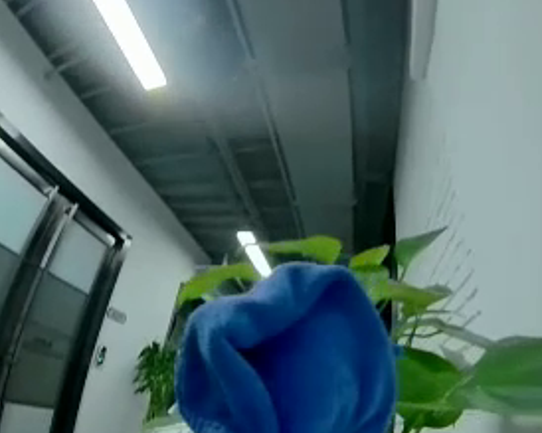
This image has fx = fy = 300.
Question: How far would I have to move to get from point (x=131, y=352) to point (x=515, y=261) in a straight line?
1) 1143 centimetres 2) 617 centimetres 3) 333 centimetres
Answer: 3)

Question: whats closer to the camera the cloth seen at (x=279, y=366) or point (x=46, y=103)
1) the cloth seen at (x=279, y=366) 2) point (x=46, y=103)
Answer: 1)

Question: Is point (x=125, y=420) further back in the scene than point (x=515, y=261)?
1) Yes 2) No
Answer: 1)

Question: Point (x=216, y=93): less than 190 centimetres from camera?
1) Yes 2) No
Answer: 2)

Question: Would you say point (x=131, y=352) or point (x=301, y=80) is farther from the camera?
1) point (x=301, y=80) 2) point (x=131, y=352)
Answer: 2)

Question: What's the straight distance from point (x=64, y=117) over to the cloth seen at (x=279, y=366)?
1) 304 centimetres 2) 180 centimetres
Answer: 1)

